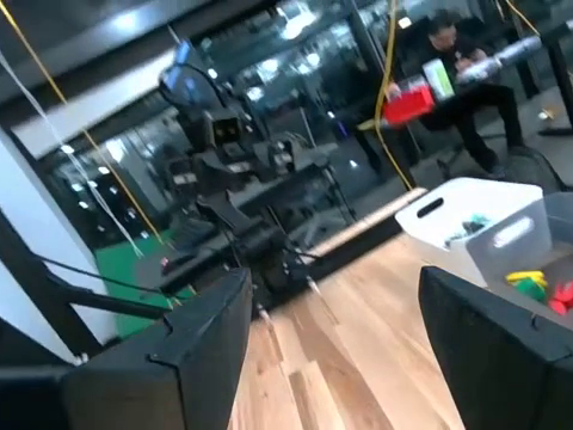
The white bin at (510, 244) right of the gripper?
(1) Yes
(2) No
1
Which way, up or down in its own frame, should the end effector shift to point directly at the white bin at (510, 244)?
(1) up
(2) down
2
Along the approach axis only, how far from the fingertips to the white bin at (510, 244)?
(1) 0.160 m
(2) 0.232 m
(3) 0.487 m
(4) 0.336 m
4
